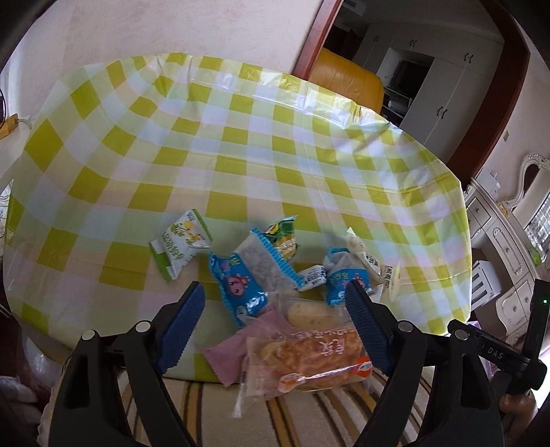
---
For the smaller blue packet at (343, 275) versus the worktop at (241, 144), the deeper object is the worktop.
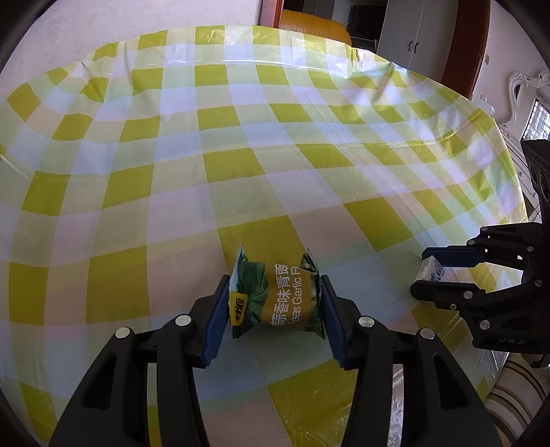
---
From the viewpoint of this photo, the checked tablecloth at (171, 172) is 0.191 m away.
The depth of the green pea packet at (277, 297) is 0.103 m.
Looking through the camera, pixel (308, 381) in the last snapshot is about 0.095 m away.
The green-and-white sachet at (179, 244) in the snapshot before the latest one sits 0.196 m from the camera.
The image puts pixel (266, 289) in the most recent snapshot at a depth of 0.107 m.
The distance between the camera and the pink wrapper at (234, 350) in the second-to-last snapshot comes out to 0.154 m.
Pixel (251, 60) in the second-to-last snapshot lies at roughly 0.562 m from the camera.
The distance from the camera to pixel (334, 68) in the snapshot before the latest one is 1.055 m.
